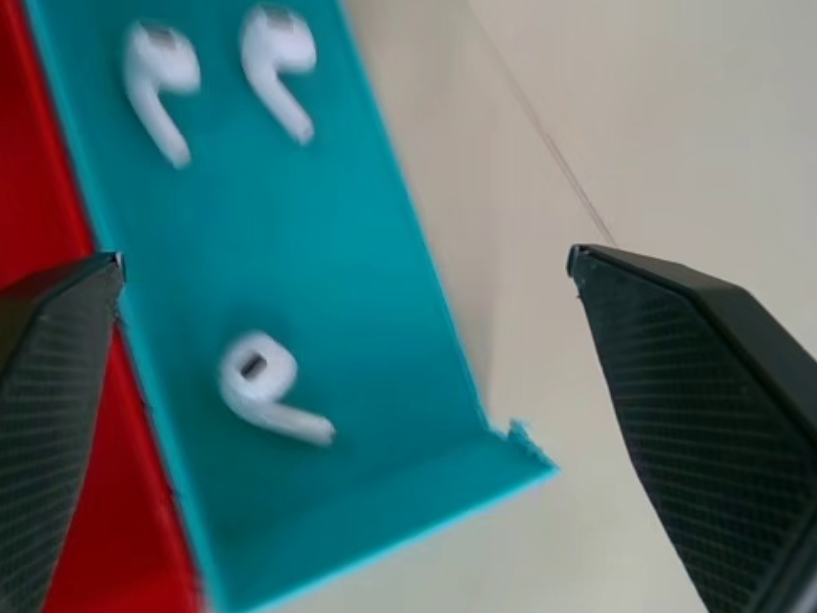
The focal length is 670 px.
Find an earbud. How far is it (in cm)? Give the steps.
Pixel: (259, 370)
Edges: (229, 350), (323, 443)
Apparent size = √((323 - 229)² + (443 - 350)²) = 132 px
Actual size ≈ 3.8 cm
Depth = focal length · actual size / apparent size = 670 · 3.8 / 132 = 19.3 cm
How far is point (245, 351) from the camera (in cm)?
18.8
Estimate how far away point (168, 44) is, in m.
0.19
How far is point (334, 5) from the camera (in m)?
0.23
